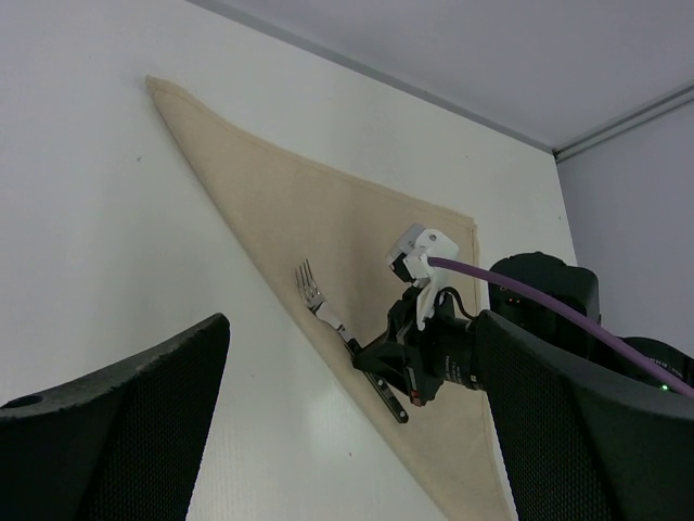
farther target (pixel (315, 268), pixel (591, 249)): Pixel (591, 249)
farther target (pixel (373, 280), pixel (98, 406)): Pixel (373, 280)
farther target (pixel (624, 505), pixel (442, 39)): Pixel (442, 39)
real distance pixel (98, 406) to pixel (591, 249): 96.9 cm
pixel (313, 151) range from camera: 52.5 cm
pixel (313, 151) → pixel (373, 280) length: 17.5 cm
real distance pixel (624, 505) to pixel (442, 39): 64.7 cm
